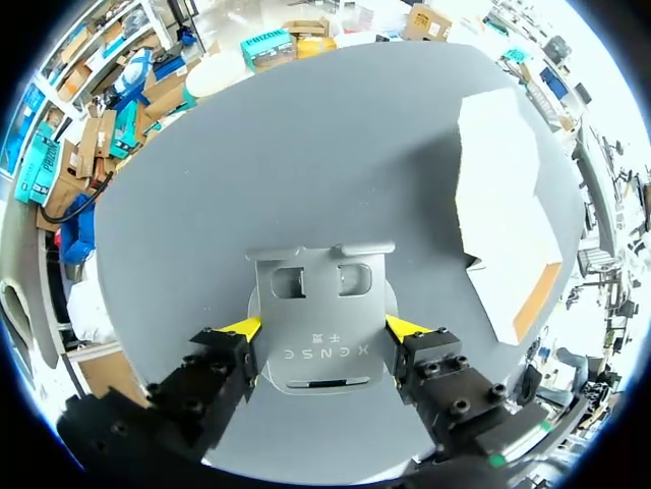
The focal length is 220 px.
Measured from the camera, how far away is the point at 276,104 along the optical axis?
268 mm

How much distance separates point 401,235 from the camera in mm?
241

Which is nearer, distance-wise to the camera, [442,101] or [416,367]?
[416,367]

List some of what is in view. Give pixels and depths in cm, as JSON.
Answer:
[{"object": "grey metal phone stand", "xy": [319, 316], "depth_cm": 9.2}, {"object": "box", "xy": [506, 209], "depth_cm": 14.8}]

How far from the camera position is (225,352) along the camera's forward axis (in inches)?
2.63

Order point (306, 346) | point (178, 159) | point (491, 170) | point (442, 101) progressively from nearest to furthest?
point (306, 346) < point (491, 170) < point (178, 159) < point (442, 101)

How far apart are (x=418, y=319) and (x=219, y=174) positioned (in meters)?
0.308

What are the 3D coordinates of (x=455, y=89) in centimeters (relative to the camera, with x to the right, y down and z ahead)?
(25.7, -30.1, 29.4)

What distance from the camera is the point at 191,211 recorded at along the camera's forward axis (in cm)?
23.8

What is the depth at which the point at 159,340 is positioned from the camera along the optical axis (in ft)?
0.674

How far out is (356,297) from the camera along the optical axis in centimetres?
9.3

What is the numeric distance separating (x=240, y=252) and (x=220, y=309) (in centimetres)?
7.3

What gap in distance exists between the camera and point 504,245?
16.5 cm

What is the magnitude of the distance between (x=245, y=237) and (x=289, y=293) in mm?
161

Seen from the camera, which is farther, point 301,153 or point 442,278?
point 301,153

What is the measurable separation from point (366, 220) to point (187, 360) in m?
0.218

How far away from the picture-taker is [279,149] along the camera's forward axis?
25.5cm

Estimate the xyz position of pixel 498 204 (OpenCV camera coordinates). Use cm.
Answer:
(15.8, -3.2, 14.9)
